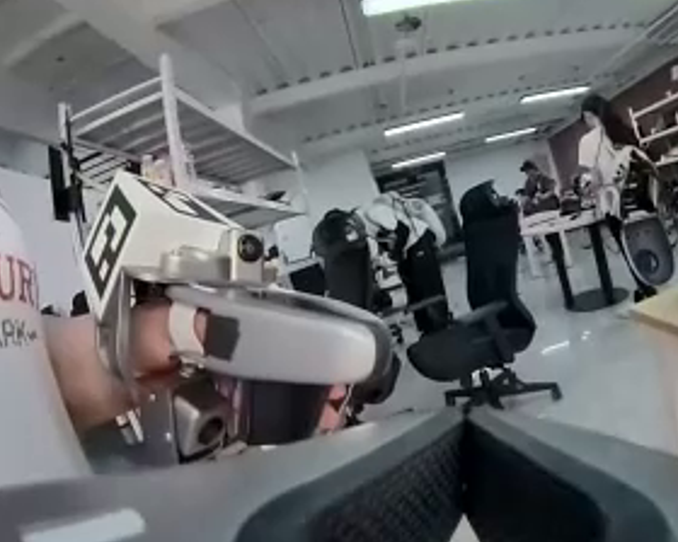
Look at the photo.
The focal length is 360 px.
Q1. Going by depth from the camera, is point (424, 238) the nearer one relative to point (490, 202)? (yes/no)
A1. no

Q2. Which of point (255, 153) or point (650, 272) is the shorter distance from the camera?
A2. Comparing how far point (255, 153) and point (650, 272) are from the camera, the nearer is point (650, 272).

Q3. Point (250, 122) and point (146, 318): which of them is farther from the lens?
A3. Between point (250, 122) and point (146, 318), the greater distance from the camera belongs to point (250, 122).

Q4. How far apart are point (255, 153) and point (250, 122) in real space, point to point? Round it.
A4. Straight-line distance, point (255, 153) to point (250, 122): 1.4 m.

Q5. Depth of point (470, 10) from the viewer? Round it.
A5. Point (470, 10) is at a depth of 2.7 m.

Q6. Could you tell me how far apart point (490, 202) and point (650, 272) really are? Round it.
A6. The actual distance between point (490, 202) and point (650, 272) is close to 1.1 m.

